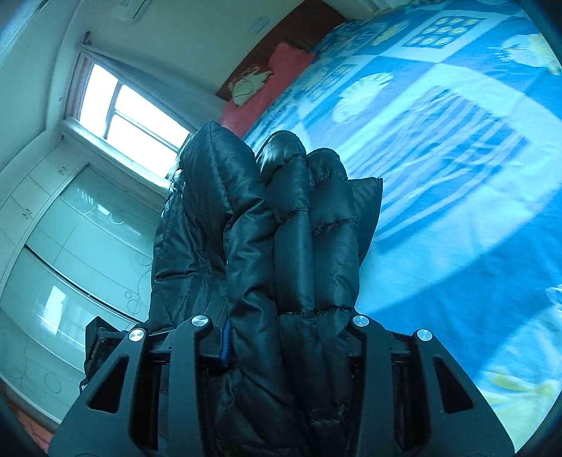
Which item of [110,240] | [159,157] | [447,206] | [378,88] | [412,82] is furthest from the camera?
[159,157]

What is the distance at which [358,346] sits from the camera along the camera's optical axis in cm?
6.5

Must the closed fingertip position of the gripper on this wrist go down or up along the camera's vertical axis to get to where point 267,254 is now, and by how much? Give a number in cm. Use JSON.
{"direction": "up", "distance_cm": 2.5}

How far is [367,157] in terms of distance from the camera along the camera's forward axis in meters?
0.209

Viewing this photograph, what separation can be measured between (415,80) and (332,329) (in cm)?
29.5

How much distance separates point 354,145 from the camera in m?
0.241

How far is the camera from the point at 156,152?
2.038 meters

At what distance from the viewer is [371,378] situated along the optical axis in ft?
0.153

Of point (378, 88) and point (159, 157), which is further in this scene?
point (159, 157)

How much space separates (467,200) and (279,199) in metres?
0.119

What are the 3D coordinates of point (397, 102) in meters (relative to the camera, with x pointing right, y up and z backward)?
(0.139, 0.152, -0.204)

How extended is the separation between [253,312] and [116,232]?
256.4 centimetres

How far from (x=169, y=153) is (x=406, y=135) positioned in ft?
7.988

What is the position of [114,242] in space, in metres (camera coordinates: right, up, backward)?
(-1.807, -0.156, -1.831)

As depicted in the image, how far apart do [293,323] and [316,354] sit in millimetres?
15

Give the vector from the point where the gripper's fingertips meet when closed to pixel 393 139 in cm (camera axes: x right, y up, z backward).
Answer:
(11.1, 12.7, -5.7)

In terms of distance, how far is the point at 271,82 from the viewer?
3.633 feet

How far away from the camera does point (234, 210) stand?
0.101m

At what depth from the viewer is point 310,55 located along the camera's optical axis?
980 millimetres

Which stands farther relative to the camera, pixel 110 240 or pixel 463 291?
pixel 110 240

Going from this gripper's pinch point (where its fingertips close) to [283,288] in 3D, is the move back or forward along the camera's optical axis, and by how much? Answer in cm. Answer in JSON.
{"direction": "back", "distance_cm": 4.4}

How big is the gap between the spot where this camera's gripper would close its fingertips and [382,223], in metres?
0.090

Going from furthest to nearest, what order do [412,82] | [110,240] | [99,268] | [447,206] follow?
[110,240]
[99,268]
[412,82]
[447,206]

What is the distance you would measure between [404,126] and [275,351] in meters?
0.224

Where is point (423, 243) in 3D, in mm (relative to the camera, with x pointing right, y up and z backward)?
(91, -10, -119)

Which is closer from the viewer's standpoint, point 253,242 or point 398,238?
point 253,242

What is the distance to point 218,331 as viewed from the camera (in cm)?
7.5
